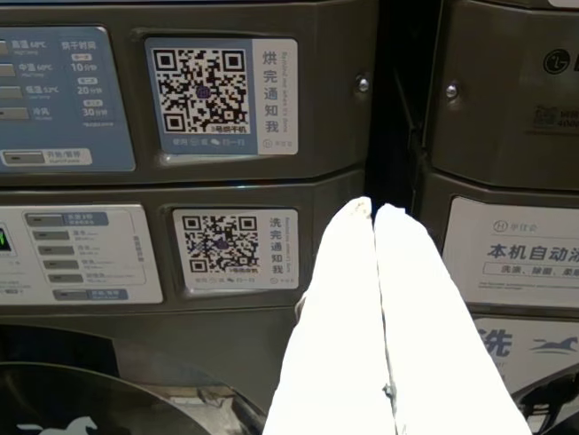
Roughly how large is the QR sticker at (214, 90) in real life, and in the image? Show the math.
True size ≈ 6.2 cm
Opposite edges: (158, 90), (249, 90)
Size in pixels = 249 − 158 = 91 px
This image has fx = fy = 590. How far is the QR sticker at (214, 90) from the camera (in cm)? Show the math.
Distance from the camera = focal length × true size / size in pixels = 590 × 6.2 / 91 = 40.2 cm
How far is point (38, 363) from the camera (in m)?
0.584
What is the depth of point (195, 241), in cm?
48.2
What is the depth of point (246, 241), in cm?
48.4
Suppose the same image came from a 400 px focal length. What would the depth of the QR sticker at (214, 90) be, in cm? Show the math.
Distance from the camera = focal length × true size / size in pixels = 400 × 6.2 / 91 = 27.3 cm
